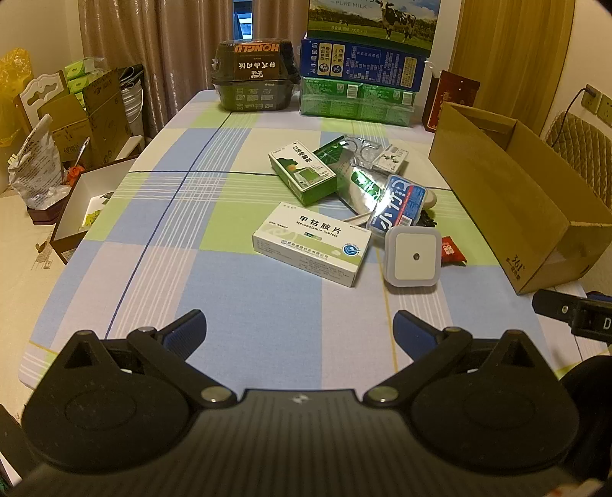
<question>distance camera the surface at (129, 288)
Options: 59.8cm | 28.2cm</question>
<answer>28.2cm</answer>
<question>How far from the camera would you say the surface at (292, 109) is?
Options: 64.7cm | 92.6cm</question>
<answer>64.7cm</answer>
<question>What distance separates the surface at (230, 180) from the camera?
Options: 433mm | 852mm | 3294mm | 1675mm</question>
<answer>433mm</answer>
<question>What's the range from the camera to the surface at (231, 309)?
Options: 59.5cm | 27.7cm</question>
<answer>27.7cm</answer>
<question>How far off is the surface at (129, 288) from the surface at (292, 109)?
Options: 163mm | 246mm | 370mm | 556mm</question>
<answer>556mm</answer>
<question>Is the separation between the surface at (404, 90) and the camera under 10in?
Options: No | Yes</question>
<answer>No</answer>
